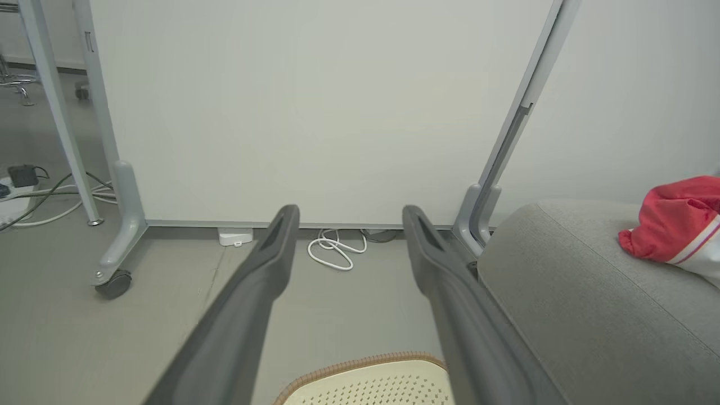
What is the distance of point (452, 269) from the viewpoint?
7.0cm

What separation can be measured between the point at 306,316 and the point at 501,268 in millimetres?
455

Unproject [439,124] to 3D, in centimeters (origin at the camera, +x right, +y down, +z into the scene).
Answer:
(21.1, -18.8, 73.0)

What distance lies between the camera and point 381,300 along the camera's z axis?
0.706m

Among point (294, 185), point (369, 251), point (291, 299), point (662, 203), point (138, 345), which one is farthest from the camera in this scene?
point (369, 251)

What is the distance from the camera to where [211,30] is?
52.6 centimetres

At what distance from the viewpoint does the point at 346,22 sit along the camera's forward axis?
56.6 centimetres

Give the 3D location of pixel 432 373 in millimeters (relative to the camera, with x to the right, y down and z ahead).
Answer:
(115, 284, 429)

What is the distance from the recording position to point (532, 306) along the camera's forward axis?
0.515 metres

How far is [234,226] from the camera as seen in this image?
0.764 metres

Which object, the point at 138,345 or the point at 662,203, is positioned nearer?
the point at 662,203

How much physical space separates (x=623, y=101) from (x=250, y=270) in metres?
1.136

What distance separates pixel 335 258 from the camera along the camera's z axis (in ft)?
2.667

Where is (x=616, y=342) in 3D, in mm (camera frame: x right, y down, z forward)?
(366, 212, 373)

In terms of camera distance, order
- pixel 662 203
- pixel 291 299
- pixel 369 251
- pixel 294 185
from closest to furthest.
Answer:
pixel 662 203
pixel 291 299
pixel 294 185
pixel 369 251

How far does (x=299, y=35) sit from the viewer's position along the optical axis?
56.2cm

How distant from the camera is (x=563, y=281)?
18.25 inches

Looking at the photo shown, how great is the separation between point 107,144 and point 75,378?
46.3 centimetres

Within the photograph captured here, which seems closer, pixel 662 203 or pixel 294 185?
pixel 662 203

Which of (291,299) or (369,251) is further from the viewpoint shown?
(369,251)

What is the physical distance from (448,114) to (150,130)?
713 millimetres

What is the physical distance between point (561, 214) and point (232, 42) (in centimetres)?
74.4

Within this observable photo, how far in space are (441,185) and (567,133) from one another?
0.419 meters
